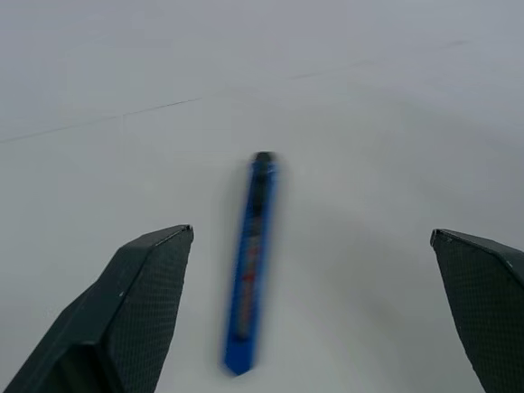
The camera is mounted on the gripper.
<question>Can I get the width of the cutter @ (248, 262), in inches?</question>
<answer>Something like 0.6 inches.</answer>
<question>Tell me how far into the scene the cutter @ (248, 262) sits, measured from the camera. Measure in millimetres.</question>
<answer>It's about 186 millimetres away.</answer>
